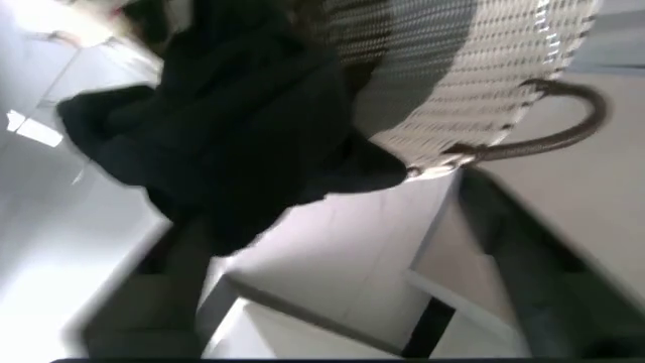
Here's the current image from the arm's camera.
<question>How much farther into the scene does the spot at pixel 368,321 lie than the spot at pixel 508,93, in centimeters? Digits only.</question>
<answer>67.5</answer>
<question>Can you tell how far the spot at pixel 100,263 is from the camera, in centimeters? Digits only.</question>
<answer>57.0</answer>
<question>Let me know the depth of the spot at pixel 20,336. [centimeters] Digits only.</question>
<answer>53.6</answer>
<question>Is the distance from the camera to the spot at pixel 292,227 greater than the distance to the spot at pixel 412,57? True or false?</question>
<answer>true</answer>
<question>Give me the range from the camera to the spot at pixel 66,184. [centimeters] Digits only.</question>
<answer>51.4</answer>
